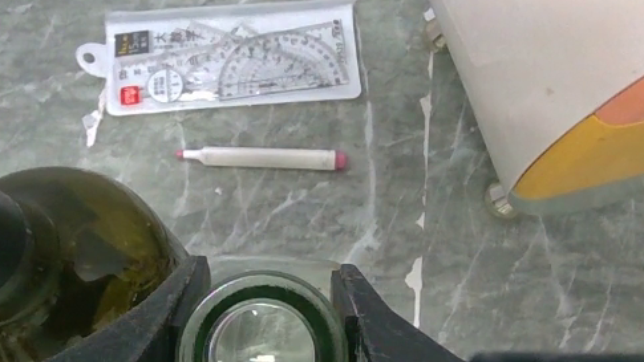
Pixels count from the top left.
(1) Is the white stick at (x=215, y=155) leftward or rightward of the gripper?
Solution: Left, no doubt.
(2) So is the bottle at (x=24, y=255) left of the fingers, or right of them?
Solution: Left!
(3) Approach-axis distance from fingertips to the white stick at (x=215, y=155), please.
Solution: Something like 18.6cm.
